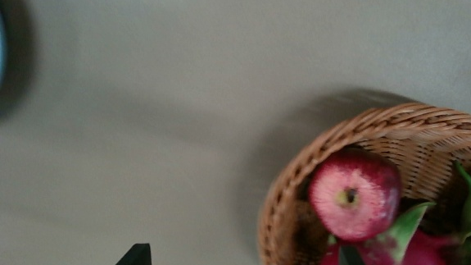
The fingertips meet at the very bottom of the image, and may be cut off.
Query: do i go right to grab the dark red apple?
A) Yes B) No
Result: A
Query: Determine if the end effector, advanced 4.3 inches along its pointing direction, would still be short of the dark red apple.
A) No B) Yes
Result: A
